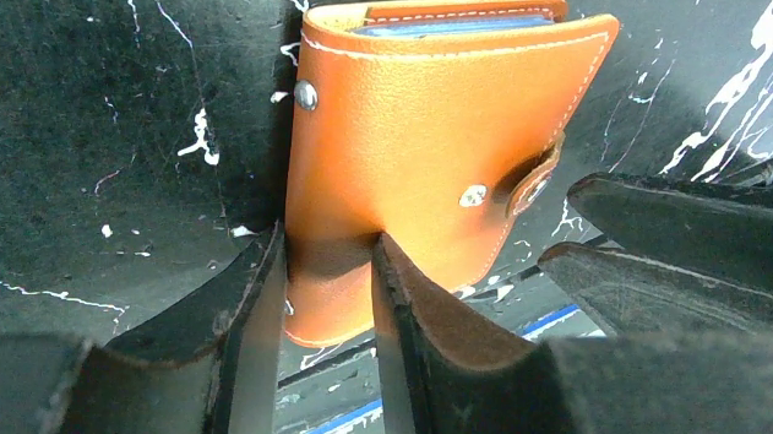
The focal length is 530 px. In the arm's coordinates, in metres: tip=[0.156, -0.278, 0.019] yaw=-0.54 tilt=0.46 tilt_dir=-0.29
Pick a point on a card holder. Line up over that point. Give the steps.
Card holder: pixel (433, 112)
Spot straight below the gripper: (326, 234)
Error right in the image ≈ 0.020 m
Error up in the image ≈ 0.046 m
Image right, in the arm's axes = (cos(yaw), sin(yaw)) = (cos(-0.54), sin(-0.54)) = (0.858, -0.514)
Image up, in the arm's axes = (-sin(yaw), cos(yaw)) = (0.514, 0.858)
Move = error right · image right + error up · image up = 0.020 · (0.858, -0.514) + 0.046 · (0.514, 0.858) = (0.041, 0.029) m
Goal = tip + move = (0.156, -0.278) + (0.041, 0.029) = (0.197, -0.249) m
Length of the move = √(0.041² + 0.029²) = 0.050 m
Lined up before the move (within 0.02 m)? 0.050 ≥ 0.02, so no
